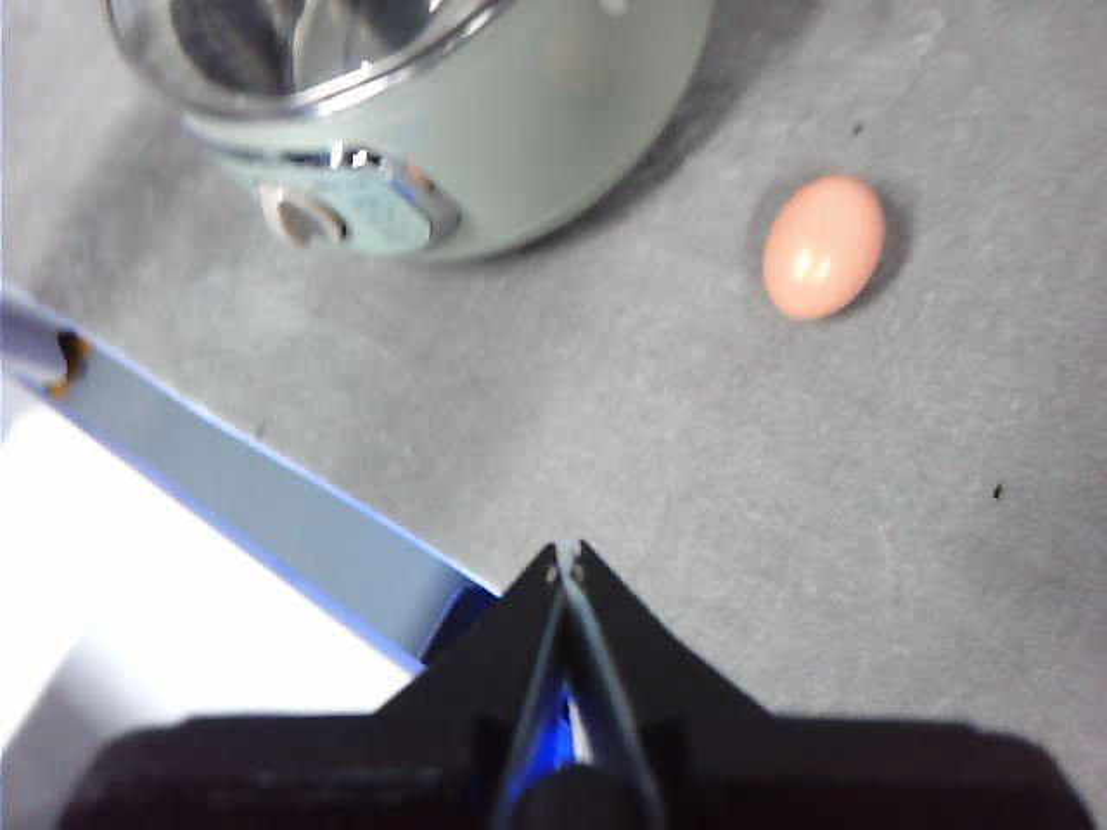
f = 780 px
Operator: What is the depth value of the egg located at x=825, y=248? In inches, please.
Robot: Somewhere near 11.9 inches.
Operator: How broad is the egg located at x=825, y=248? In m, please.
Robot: 0.044 metres or so.
